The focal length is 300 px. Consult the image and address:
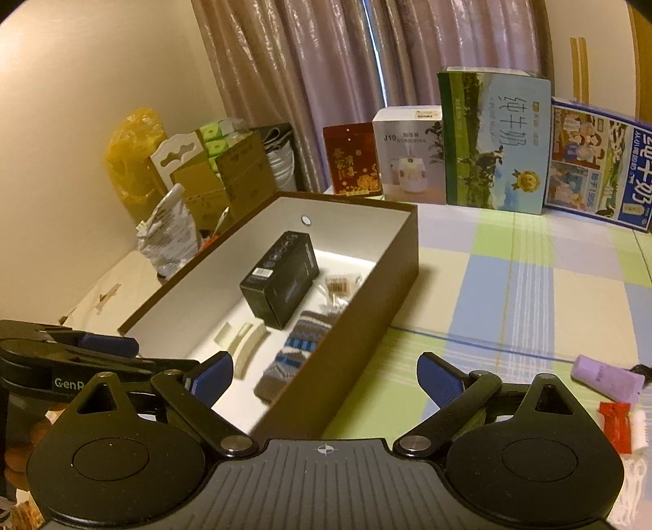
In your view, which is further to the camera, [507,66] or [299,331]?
[507,66]

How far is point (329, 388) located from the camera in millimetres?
278

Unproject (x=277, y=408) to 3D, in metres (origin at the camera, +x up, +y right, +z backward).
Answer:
(-0.094, -0.036, -0.210)

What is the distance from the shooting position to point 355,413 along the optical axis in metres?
0.31

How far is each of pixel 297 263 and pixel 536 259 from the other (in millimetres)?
378

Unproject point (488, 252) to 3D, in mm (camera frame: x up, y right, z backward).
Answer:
(46, 262, -444)

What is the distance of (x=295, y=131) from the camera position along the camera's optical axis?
1.51 metres

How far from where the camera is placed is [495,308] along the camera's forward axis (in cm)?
36.4

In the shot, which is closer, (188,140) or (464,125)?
(464,125)

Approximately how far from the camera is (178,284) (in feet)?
1.23

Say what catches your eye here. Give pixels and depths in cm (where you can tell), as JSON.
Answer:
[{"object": "red sachet", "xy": [615, 424]}, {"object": "lilac tube", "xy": [607, 377]}, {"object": "checked tablecloth", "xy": [530, 294], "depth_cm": 36.2}]

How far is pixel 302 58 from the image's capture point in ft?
4.03

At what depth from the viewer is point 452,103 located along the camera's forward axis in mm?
420

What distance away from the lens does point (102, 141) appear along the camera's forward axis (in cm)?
110.8

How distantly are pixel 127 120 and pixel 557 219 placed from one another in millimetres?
1728

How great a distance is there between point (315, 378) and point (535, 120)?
0.52 metres

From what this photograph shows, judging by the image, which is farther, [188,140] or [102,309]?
[188,140]

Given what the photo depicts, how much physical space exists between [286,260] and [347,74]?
130.4 cm
